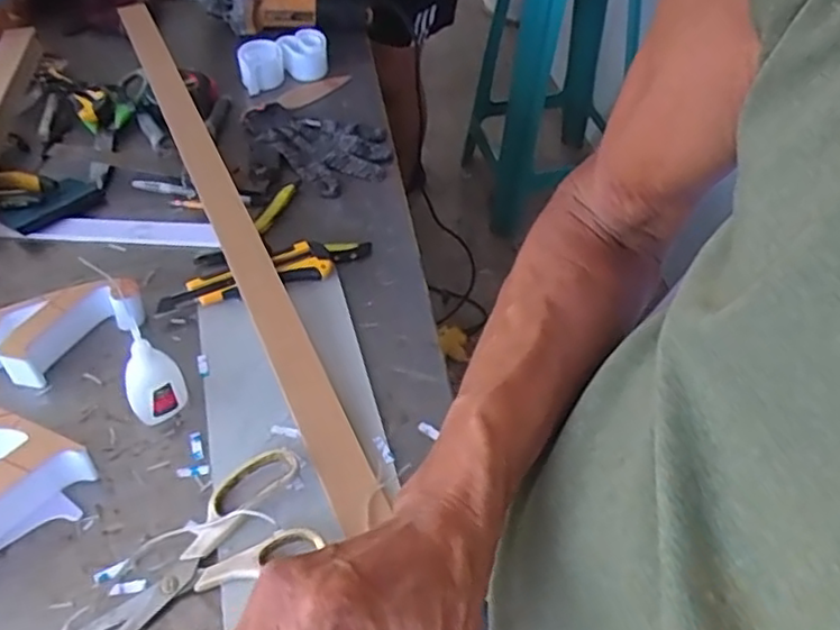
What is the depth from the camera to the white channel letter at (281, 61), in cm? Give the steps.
Edges: (239, 71), (327, 49)
Actual span parallel to the image plane ≈ 12.6 cm
Span in pixels = √((327 - 239)² + (71 - 49)²) = 91 px
Focal length ≈ 720 px
Distance = focal length × actual span / span in pixels = 720 × 12.6 / 91 = 99.7 cm
